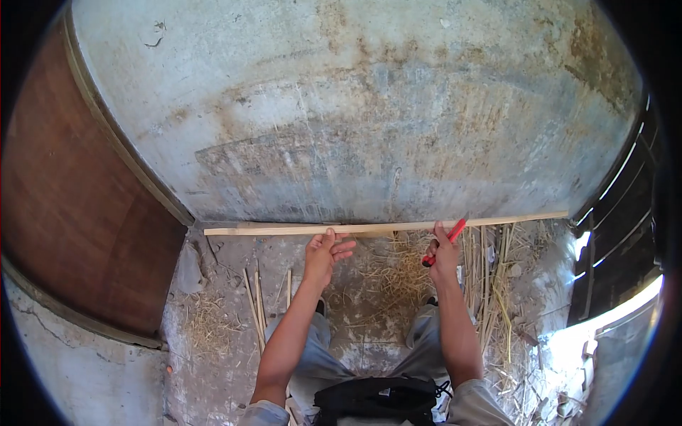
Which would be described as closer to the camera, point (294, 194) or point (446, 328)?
point (446, 328)

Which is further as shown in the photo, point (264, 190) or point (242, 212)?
point (242, 212)

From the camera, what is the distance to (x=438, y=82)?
49.8 cm

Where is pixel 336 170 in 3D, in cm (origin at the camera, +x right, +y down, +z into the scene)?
(0.9, -16.7, 84.5)

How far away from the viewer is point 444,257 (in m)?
0.405

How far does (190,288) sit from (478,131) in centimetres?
154.0

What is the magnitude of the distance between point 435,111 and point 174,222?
4.797 feet

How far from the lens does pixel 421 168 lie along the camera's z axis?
78.8 centimetres

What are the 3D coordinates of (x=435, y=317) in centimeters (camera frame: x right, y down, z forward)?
(23.9, 24.6, 43.4)

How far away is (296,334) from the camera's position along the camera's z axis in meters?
0.390

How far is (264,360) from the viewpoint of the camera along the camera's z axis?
36.1cm

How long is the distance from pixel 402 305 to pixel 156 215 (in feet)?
4.535

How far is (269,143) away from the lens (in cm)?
74.8

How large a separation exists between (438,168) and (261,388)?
2.893 feet

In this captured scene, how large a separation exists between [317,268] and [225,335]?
2.647 feet

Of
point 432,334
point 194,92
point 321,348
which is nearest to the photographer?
point 432,334

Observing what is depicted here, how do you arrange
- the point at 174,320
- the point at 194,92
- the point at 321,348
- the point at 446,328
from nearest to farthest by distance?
the point at 446,328 → the point at 321,348 → the point at 194,92 → the point at 174,320

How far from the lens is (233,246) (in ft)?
3.763

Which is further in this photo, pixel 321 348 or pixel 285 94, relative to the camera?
pixel 285 94

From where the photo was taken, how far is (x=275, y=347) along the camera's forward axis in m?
0.373

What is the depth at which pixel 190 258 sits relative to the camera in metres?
1.042

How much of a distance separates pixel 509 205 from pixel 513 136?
0.473m

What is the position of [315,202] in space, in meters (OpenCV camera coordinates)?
(-0.087, -0.052, 1.028)
